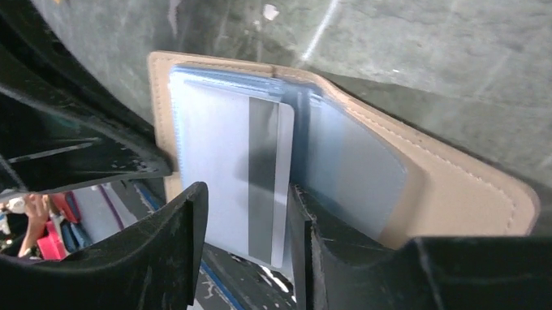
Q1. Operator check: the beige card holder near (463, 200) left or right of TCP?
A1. Right

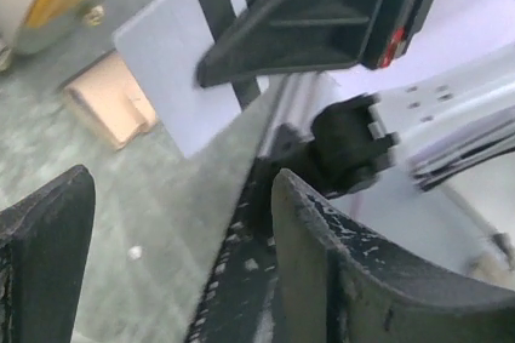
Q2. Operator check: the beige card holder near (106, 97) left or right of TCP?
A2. Left

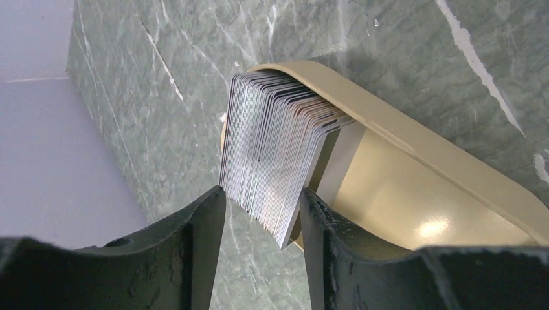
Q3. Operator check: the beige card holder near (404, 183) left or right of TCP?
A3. Right

